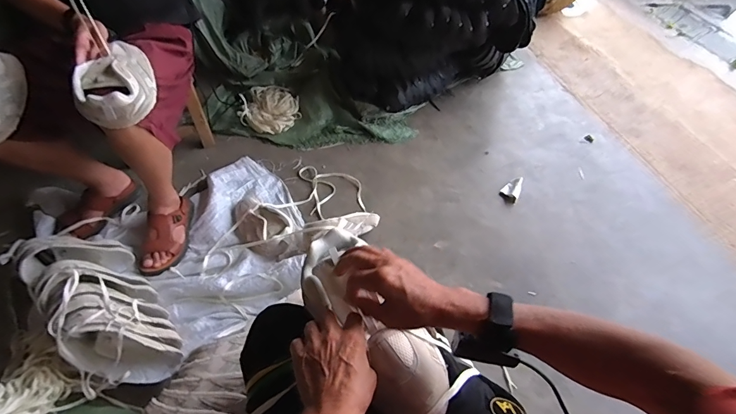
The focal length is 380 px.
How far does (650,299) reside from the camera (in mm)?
1199

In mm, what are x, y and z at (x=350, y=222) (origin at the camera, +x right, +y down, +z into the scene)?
(-53, 49, 1197)

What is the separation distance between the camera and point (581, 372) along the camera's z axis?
365 mm

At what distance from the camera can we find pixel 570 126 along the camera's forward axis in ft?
5.912

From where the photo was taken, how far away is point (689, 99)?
2.055m

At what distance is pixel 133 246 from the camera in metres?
1.330

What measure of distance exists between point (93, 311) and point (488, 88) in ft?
6.254

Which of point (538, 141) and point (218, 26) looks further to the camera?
point (218, 26)

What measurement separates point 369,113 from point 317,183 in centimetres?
46.5

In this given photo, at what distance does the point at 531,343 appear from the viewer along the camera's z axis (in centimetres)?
37.7

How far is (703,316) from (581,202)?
0.519 metres

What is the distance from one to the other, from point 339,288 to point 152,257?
971 millimetres

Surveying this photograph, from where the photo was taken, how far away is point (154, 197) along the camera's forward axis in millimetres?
1217

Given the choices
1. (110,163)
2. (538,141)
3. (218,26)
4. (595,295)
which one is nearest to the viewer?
(595,295)

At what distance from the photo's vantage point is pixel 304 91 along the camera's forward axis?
6.157 feet

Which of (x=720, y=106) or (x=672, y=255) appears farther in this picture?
(x=720, y=106)

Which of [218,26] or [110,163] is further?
[218,26]

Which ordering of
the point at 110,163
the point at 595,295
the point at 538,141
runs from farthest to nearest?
the point at 538,141
the point at 110,163
the point at 595,295

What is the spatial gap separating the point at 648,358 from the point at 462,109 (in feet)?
5.530

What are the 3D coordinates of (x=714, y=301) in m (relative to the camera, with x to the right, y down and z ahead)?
(1.099, 0.301, 1.189)

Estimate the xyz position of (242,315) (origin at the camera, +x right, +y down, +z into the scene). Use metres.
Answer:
(-0.362, 0.315, 1.110)

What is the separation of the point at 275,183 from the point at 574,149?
128.4cm

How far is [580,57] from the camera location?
233.0cm
